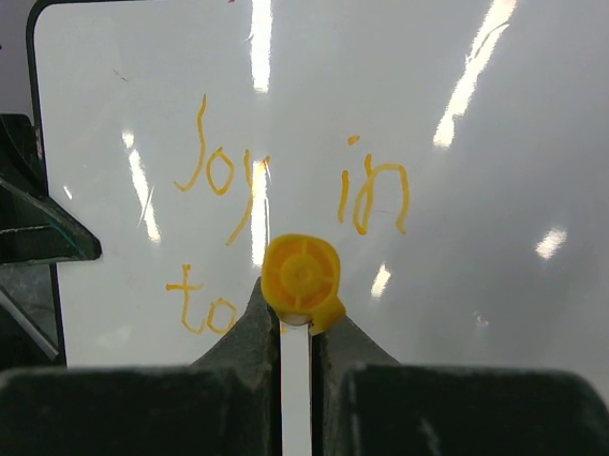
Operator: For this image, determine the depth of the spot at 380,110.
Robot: Close to 18.3 centimeters.
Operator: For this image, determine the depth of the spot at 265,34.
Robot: Close to 19.6 centimeters.
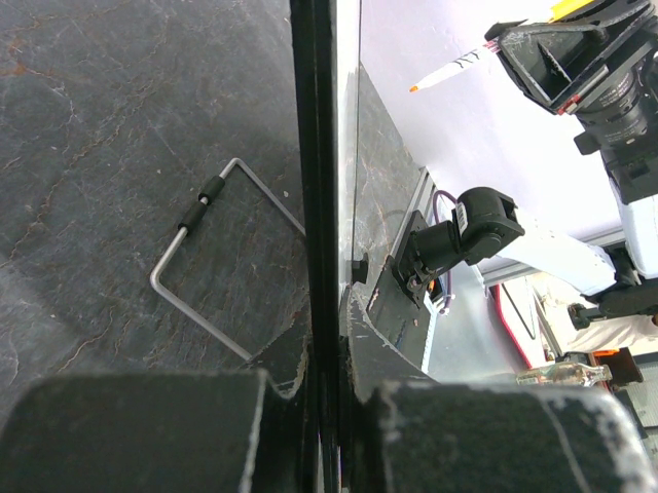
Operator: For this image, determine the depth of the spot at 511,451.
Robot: Close to 2.9 centimeters.
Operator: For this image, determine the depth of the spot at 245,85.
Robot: Close to 39.0 centimeters.
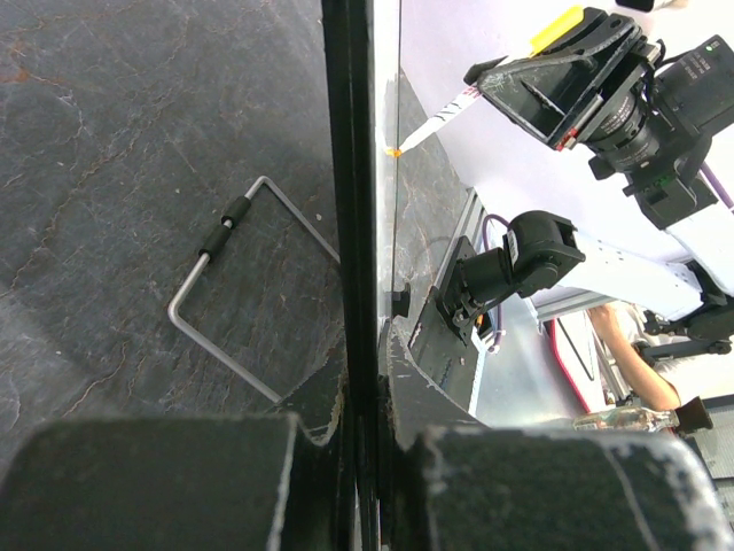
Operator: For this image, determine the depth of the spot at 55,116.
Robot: Close to 22.0 centimeters.
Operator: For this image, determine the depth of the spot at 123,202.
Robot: Close to 23.4 centimeters.
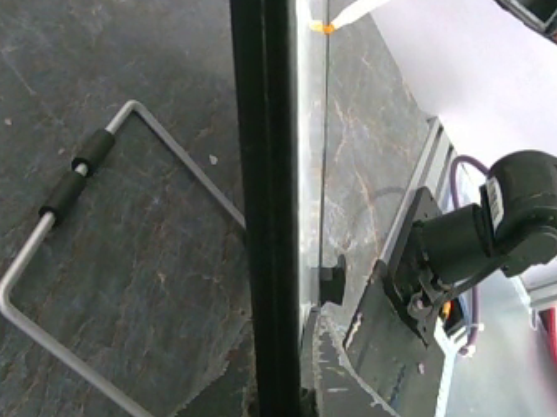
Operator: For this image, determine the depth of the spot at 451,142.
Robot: Close to 86.1 centimeters.
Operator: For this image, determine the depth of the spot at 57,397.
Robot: Close to 24.1 centimeters.
